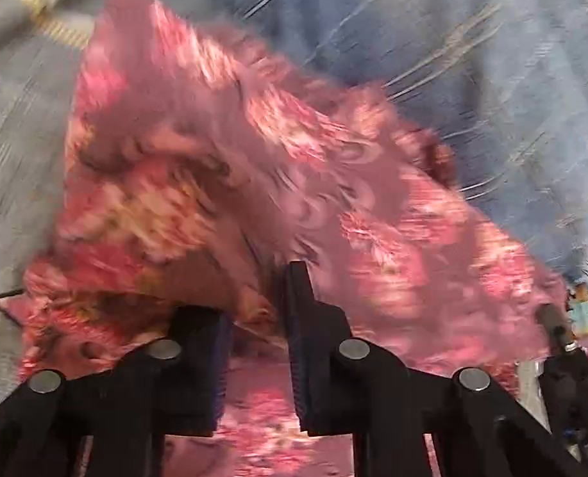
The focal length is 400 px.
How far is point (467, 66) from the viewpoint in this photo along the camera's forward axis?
28.2 centimetres

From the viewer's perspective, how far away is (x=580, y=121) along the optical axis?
1.046 feet

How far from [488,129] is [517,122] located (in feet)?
0.104

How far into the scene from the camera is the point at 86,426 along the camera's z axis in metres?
0.065

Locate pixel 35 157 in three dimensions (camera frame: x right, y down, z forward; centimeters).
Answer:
(-12.0, -3.4, 15.3)

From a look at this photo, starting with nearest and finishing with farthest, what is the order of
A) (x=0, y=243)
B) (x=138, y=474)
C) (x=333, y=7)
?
(x=138, y=474) < (x=0, y=243) < (x=333, y=7)

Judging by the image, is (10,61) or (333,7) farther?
(333,7)

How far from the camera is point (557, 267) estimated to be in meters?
0.513

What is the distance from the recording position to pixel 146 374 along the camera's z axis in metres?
0.073

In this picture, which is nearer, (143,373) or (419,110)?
(143,373)

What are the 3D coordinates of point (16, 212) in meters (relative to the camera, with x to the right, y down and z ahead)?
(-0.122, -0.007, 0.144)

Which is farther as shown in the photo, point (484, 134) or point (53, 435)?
point (484, 134)

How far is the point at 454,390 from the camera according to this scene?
2.90 inches

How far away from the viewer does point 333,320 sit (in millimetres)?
97

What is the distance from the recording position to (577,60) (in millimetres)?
269

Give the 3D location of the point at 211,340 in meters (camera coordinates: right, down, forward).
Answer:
(-0.019, 0.024, 0.089)

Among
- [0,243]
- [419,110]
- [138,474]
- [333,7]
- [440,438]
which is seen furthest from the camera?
[419,110]

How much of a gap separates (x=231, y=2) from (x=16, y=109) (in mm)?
189

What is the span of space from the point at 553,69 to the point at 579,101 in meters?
0.059

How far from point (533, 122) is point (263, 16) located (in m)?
0.272

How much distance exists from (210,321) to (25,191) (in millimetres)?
119

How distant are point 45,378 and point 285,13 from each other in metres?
0.286

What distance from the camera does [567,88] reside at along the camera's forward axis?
0.956ft
